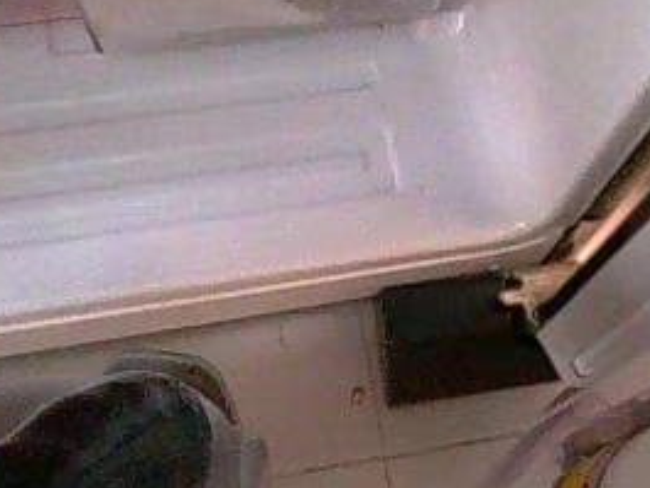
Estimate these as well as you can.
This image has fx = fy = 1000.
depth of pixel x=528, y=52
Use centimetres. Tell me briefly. From where the picture was taken, pixel x=528, y=52 is about 38.3 centimetres away.
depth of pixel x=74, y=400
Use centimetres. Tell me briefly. From where the picture was taken, pixel x=74, y=400 is about 8.8 centimetres away.
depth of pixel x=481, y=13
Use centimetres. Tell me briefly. From where the picture was taken, pixel x=481, y=13 is about 41.5 centimetres away.
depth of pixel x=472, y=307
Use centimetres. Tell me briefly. From where the picture was taken, pixel x=472, y=307 is about 53.0 centimetres away.
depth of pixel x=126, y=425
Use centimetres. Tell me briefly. From where the picture was taken, pixel x=126, y=425 is about 8.7 centimetres away.
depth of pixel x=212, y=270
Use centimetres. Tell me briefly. From where the picture was taken, pixel x=212, y=270 is about 49.1 centimetres away.
